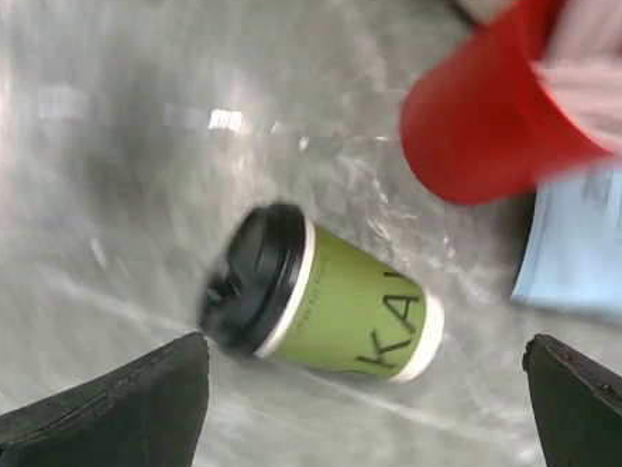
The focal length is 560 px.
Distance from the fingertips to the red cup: 200 mm.
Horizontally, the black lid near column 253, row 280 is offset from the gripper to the left.
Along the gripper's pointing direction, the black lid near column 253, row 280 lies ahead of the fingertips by 100 mm.
